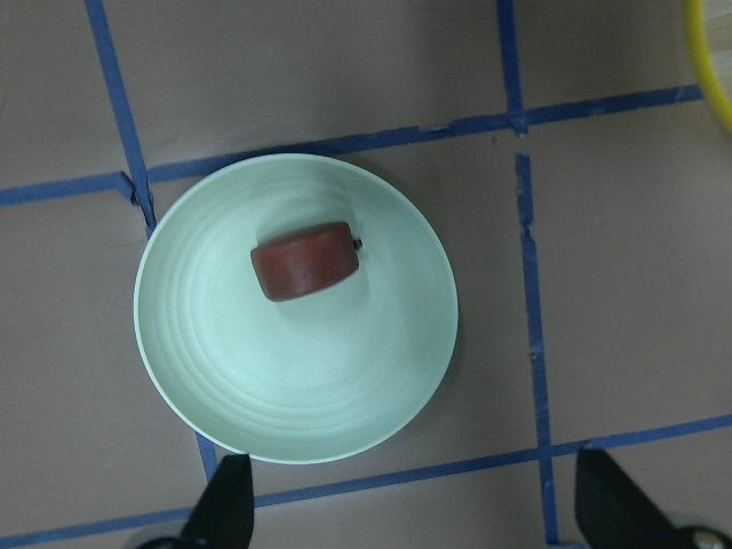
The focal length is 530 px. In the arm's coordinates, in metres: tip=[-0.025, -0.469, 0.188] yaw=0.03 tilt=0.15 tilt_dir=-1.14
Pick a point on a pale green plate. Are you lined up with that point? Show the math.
Pale green plate: at (313, 378)
Spot straight below the gripper: (370, 292)
Gap right in the image ~ -0.040 m
Gap up in the image ~ -0.060 m
Image right, in the arm's axes = (cos(yaw), sin(yaw)) = (cos(0.03), sin(0.03)) = (1.000, 0.030)
Image up, in the arm's axes = (-sin(yaw), cos(yaw)) = (-0.030, 1.000)
Move = gap right * image right + gap up * image up = -0.040 * (1.000, 0.030) + (-0.060) * (-0.030, 1.000) = (-0.038, -0.061) m
Target = tip + move = (-0.025, -0.469) + (-0.038, -0.061) = (-0.063, -0.530) m
Distance to move = sqrt((-0.038)**2 + (-0.061)**2) = 0.072 m
Lined up (within 0.02 m)? 0.072 >= 0.02, so no
